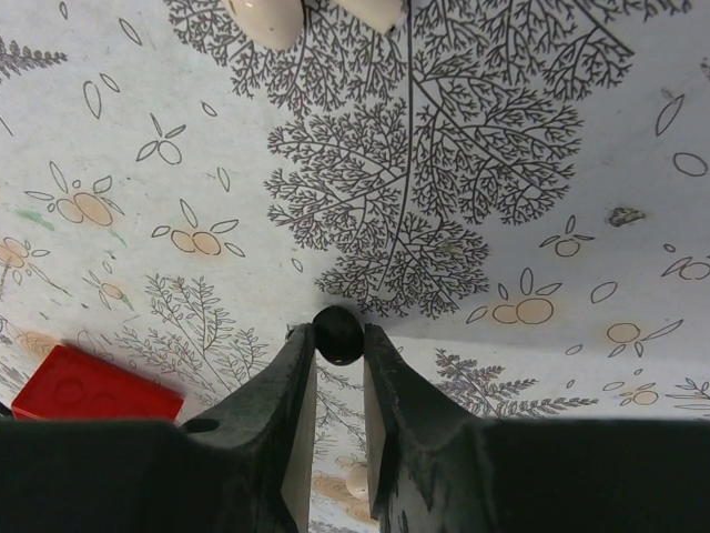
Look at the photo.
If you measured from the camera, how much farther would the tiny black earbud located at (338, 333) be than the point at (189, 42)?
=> 49 mm
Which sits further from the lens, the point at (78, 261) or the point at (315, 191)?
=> The point at (78, 261)
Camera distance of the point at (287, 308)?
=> 158 mm
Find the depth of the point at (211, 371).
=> 205 mm
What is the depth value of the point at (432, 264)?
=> 128 mm
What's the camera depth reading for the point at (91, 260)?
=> 164 mm
